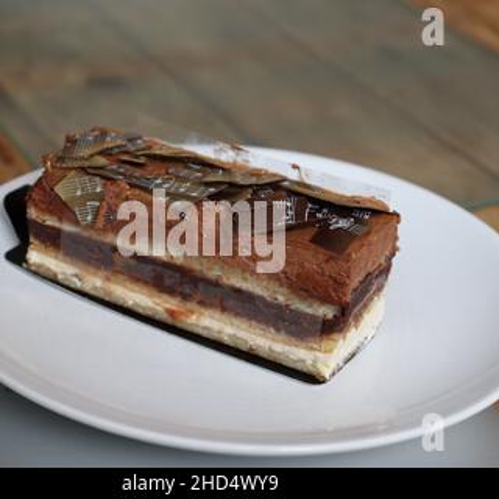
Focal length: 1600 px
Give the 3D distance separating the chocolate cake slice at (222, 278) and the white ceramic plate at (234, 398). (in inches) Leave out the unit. 1.7
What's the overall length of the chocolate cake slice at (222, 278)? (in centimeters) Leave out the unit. 11.2
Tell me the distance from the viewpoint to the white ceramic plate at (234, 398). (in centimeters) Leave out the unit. 45.5
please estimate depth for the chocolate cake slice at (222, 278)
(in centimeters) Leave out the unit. 48.3
